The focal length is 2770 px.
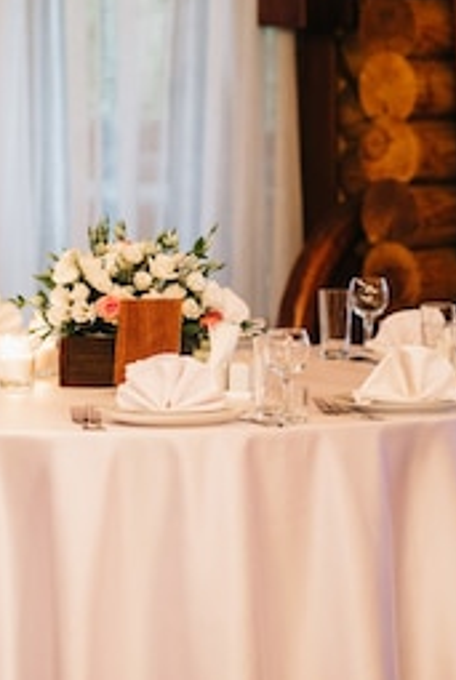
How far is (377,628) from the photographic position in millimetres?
4747

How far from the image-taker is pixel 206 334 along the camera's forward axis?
534 centimetres

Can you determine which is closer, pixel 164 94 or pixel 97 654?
pixel 97 654

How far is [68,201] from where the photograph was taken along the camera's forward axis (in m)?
8.35

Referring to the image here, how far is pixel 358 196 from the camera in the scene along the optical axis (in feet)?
25.9

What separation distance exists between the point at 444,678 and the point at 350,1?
3.50m

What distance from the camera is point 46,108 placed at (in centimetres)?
839

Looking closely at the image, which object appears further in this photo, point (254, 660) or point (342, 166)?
point (342, 166)

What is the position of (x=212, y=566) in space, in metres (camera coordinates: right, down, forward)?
(-0.03, 0.38, 4.71)

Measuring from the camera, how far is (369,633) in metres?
4.74

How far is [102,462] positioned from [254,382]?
351 mm

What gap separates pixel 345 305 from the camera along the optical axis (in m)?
5.59

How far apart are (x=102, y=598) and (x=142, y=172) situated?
12.1ft

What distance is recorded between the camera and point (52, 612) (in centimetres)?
471

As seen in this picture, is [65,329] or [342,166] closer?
[65,329]

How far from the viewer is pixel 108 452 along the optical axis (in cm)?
467

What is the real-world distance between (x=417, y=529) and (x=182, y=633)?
0.46 m

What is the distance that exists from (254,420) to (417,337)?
0.76 meters

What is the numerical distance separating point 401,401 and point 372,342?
0.69 meters

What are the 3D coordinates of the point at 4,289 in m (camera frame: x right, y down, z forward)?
(-0.68, -0.15, 8.42)

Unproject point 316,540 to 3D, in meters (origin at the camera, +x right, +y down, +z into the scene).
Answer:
(0.15, 0.34, 4.75)
